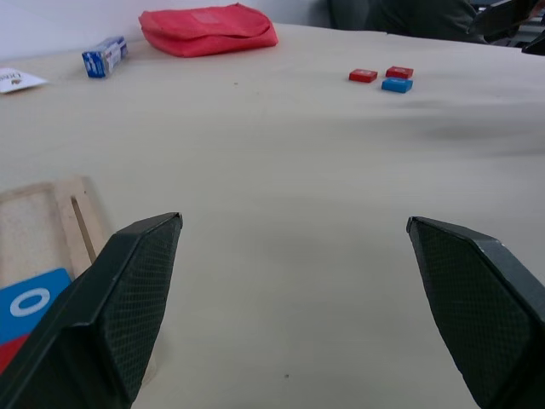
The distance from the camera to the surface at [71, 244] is 18.3 centimeters.
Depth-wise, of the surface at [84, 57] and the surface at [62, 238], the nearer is the surface at [62, 238].
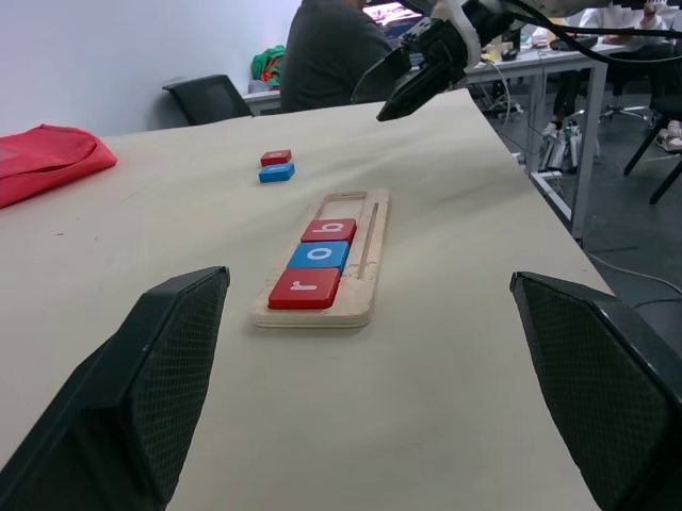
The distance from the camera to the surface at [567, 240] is 24.4 centimeters.
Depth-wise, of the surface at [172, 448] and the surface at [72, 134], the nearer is the surface at [172, 448].
